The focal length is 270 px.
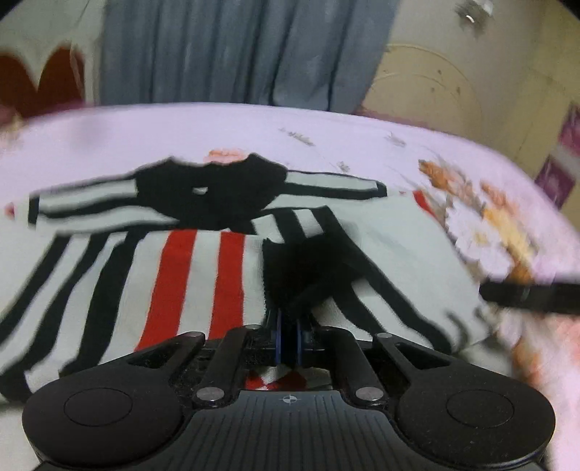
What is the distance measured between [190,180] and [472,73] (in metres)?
2.387

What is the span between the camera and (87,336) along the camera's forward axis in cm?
11.9

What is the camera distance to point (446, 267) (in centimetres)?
22.1

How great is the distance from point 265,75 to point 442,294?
142.2cm

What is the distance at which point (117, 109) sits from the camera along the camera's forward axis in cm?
34.6

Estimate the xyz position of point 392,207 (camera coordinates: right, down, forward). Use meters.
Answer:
(0.105, -0.043, 0.271)

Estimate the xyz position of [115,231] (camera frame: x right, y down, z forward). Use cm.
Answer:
(-13.3, -1.3, 17.6)

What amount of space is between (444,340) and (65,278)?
0.267m

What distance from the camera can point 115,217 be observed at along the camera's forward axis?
18.5cm

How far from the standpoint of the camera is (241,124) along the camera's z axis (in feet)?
1.193

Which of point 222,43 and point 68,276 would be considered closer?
point 68,276

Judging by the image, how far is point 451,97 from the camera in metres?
1.617

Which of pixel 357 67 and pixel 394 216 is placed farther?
pixel 357 67

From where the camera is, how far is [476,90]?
5.225ft

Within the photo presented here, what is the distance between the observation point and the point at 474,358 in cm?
15.6

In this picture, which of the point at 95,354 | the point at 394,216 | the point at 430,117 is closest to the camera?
the point at 95,354

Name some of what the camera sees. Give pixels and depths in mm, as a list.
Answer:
- white sweater [196, 275]: 166 mm
- black collar [214, 196]: 228 mm

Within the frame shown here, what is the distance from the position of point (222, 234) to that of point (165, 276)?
55 mm
